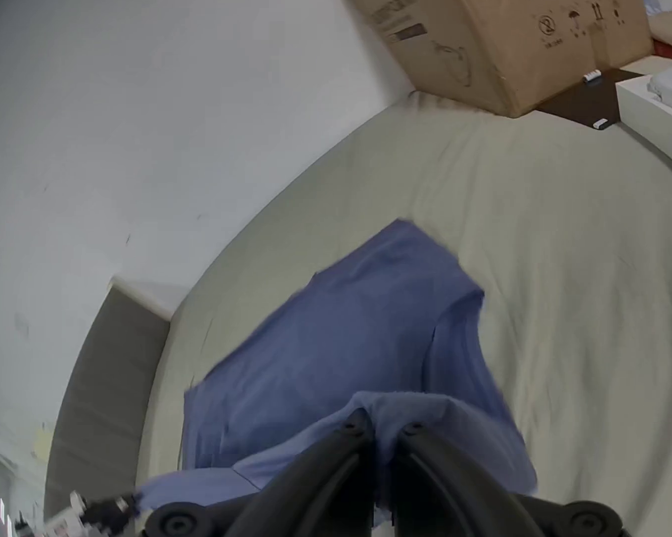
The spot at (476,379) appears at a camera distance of 206 mm.
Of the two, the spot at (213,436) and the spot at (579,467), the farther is the spot at (213,436).
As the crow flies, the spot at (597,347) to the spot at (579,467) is 96 mm.
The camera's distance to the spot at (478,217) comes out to 318 mm.
